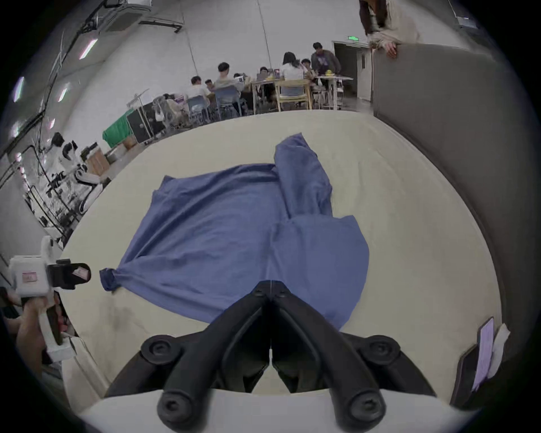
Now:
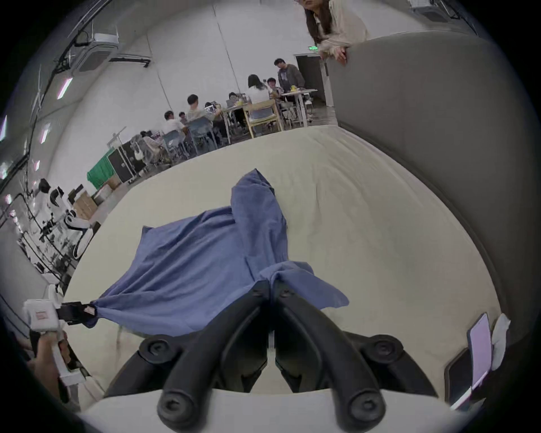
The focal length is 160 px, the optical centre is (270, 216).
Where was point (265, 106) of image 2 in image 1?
[298, 85]
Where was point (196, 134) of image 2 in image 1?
[222, 102]
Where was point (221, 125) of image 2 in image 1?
[249, 97]
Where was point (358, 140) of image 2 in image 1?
[395, 133]
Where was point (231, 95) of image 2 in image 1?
[262, 69]
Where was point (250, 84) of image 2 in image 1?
[285, 61]
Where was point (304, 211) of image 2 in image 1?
[348, 183]
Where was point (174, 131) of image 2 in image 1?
[199, 97]
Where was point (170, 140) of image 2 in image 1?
[194, 105]
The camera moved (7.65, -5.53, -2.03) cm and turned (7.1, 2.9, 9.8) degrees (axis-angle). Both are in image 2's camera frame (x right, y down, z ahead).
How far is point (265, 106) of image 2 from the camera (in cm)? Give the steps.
Same point in image 1: (298, 85)
Lens distortion: too large to triangulate
Estimated depth ≈ 215.1 cm
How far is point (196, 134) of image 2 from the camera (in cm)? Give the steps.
Same point in image 1: (222, 102)
Lens distortion: too large to triangulate
Estimated depth ≈ 265.3 cm
